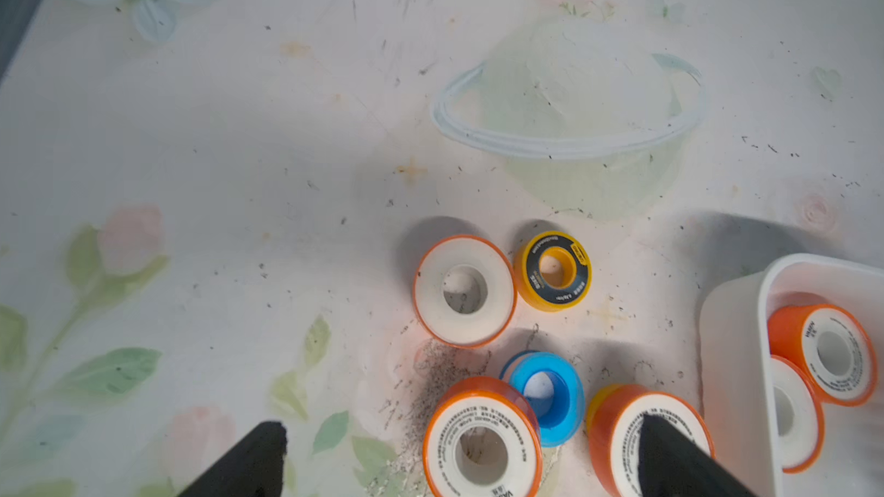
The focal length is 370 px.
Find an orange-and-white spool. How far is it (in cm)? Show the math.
Pixel: (483, 457)
Opposite edges: (423, 448), (541, 448)
Apparent size = 541 - 423 = 118 px
Real size: about 7.0 cm
Depth = focal length * real size / apparent size = 370 * 7.0 / 118 = 21.9 cm
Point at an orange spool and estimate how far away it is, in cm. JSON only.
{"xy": [817, 335], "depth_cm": 28.2}
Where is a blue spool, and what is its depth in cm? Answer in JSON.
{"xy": [560, 409], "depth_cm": 25.5}
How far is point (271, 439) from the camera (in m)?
0.09
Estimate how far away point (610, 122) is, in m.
0.34
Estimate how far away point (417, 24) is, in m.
0.33
